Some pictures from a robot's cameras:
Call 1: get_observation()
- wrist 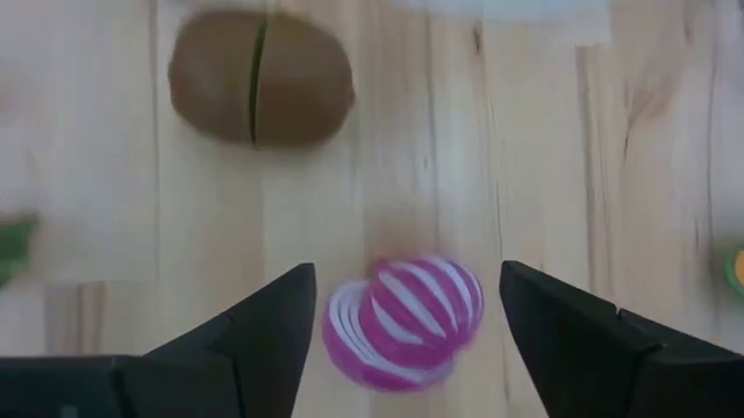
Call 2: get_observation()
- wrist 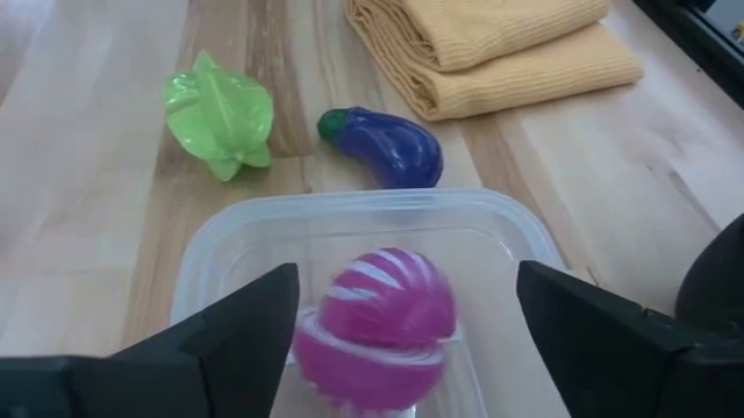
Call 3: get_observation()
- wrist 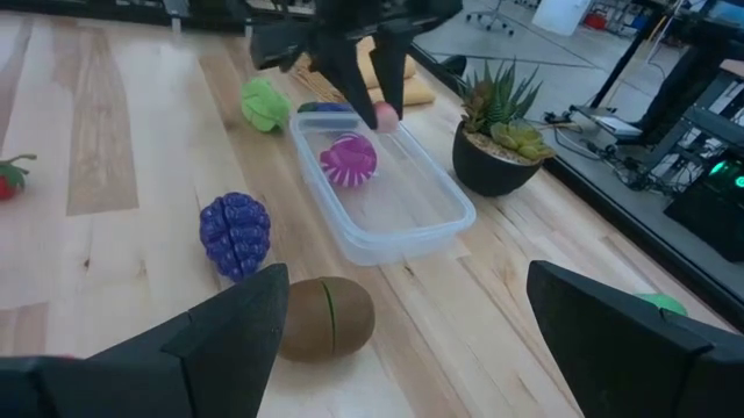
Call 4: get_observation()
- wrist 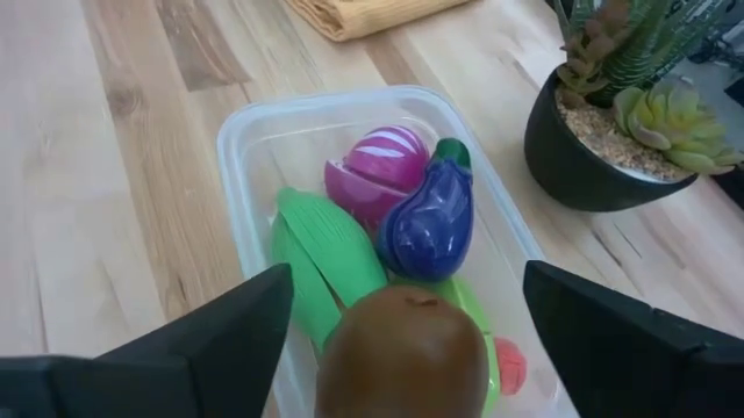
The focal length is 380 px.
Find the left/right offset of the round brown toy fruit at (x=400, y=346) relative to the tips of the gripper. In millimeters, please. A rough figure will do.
left by 4 millimeters
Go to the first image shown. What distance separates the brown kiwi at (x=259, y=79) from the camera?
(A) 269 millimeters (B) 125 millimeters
B
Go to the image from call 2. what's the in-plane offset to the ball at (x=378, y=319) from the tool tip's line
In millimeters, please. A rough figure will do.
left by 9 millimeters, down by 18 millimeters
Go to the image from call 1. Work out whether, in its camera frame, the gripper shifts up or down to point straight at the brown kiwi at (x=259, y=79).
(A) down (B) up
B
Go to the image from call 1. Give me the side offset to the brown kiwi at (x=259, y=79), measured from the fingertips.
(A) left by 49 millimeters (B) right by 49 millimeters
A
